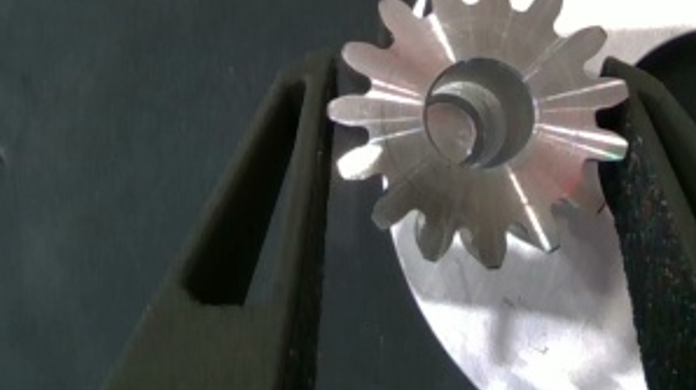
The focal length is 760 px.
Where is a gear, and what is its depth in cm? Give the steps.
Location: (477, 108)
Edge pixels: (380, 226), (554, 31)
Span in the image = sqrt((554 - 380)^2 + (226 - 31)^2) = 261 px
Actual span: about 3.6 cm
Depth = focal length * actual span / span in the image = 760 * 3.6 / 261 = 10.5 cm
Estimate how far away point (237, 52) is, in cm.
17.1
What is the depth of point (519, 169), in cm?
10.4
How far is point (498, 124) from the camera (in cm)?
10.4
